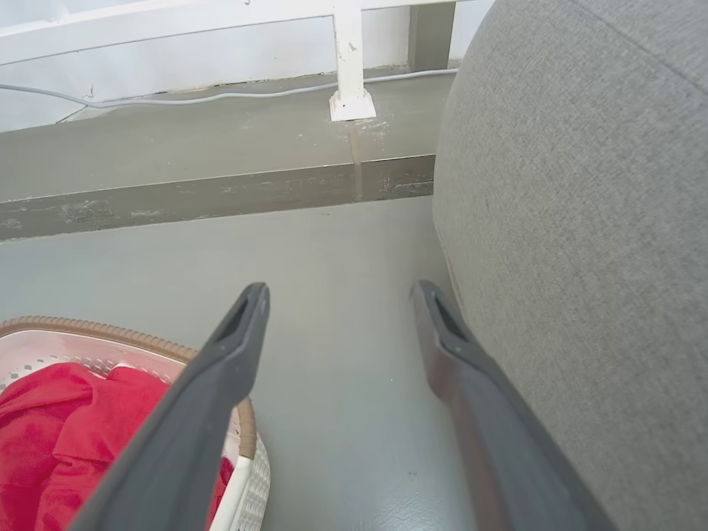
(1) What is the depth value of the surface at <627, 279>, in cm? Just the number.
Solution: 13.5
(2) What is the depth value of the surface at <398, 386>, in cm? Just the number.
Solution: 38.0
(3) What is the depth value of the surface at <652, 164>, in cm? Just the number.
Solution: 13.3
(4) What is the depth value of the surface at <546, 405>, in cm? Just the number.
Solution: 18.3
